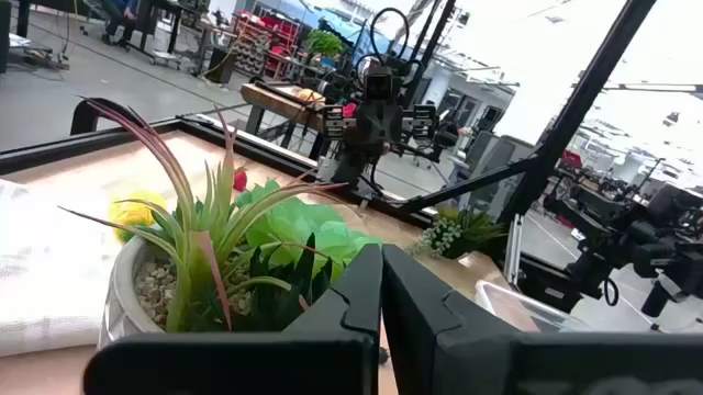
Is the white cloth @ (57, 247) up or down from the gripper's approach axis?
down

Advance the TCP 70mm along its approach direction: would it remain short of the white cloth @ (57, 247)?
yes

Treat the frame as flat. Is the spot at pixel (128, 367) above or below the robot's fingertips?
below

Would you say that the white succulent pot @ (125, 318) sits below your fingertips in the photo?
yes

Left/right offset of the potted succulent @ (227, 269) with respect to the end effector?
61mm left

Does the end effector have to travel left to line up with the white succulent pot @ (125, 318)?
yes

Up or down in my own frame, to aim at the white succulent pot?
down

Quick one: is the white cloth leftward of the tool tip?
yes

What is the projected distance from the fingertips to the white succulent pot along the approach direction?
approximately 19mm

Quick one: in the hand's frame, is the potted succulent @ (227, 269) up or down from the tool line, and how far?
20mm down

